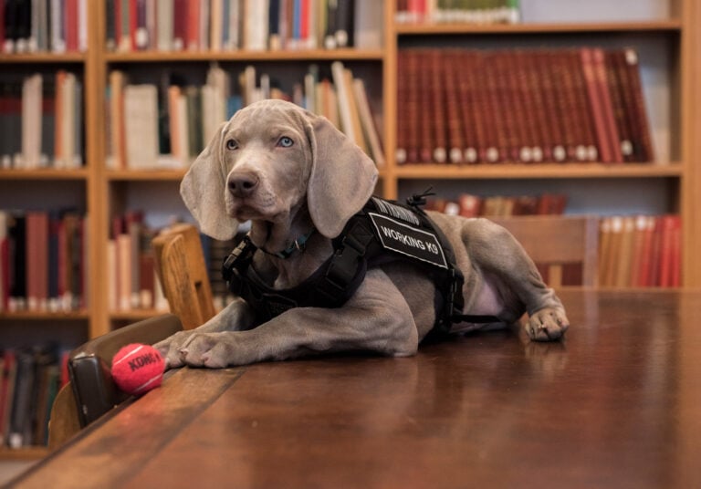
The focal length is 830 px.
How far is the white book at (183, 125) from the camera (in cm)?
314.5
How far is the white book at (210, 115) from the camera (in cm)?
312.3
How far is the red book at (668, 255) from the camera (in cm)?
304.1
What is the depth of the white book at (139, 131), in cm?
315.4
